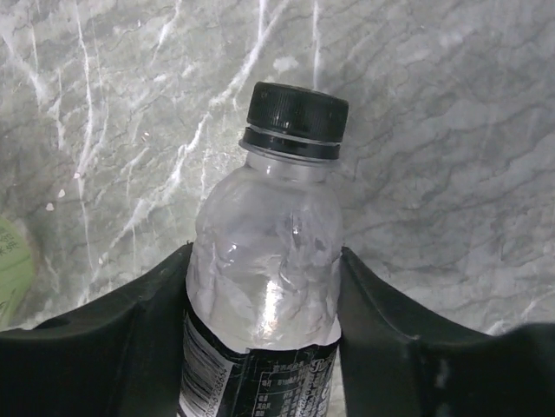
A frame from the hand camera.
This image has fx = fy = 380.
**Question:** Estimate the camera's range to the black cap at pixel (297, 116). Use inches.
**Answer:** 4.2 in

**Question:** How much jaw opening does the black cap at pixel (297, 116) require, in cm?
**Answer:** 1.9 cm

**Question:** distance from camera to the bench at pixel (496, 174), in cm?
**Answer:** 13.7 cm

